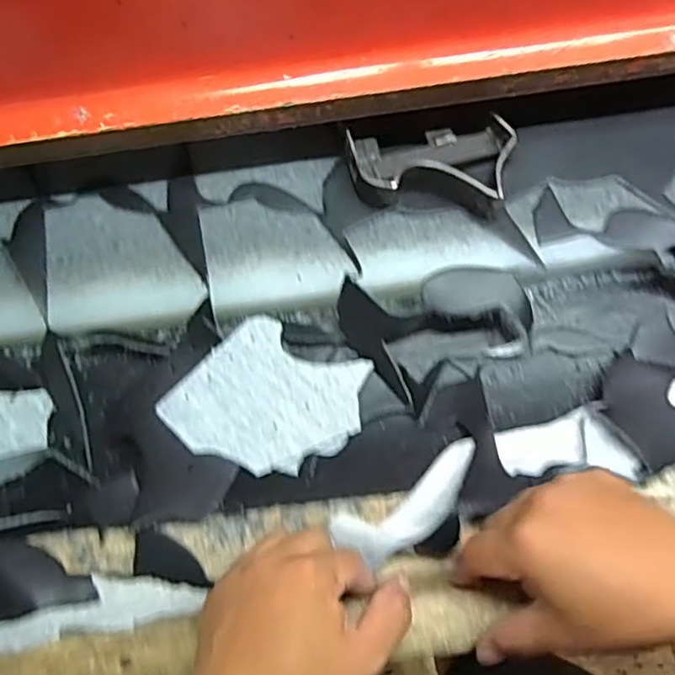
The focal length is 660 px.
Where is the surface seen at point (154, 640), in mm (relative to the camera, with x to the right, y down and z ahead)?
(-105, 173, 376)

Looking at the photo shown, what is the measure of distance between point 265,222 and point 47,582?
27.7cm

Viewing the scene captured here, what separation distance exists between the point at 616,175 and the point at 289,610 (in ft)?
1.208

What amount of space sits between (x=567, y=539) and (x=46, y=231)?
0.395 meters

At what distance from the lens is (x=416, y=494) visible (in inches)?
16.65

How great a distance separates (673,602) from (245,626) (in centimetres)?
19.6

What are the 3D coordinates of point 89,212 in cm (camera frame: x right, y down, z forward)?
(-18.0, -9.1, 47.7)

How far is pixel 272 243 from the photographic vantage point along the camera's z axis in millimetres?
468

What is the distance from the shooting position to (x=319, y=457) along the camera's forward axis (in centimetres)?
44.3

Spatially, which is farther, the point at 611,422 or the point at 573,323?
the point at 573,323

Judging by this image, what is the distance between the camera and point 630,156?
475mm

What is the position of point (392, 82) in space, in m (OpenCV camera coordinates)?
(0.036, -0.165, 0.426)

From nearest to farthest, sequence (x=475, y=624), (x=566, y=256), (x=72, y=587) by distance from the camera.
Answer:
(x=475, y=624) → (x=72, y=587) → (x=566, y=256)

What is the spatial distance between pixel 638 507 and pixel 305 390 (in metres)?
0.223

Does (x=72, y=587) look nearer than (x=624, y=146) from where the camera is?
Yes

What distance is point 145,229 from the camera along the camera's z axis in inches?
18.63

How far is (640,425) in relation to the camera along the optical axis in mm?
430

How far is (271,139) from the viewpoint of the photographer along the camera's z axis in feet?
1.580

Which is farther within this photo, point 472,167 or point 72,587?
point 472,167

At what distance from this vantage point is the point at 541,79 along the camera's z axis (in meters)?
0.435

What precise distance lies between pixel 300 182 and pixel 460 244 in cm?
12.5

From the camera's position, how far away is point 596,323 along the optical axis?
0.478 metres

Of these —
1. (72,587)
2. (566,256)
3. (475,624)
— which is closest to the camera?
(475,624)
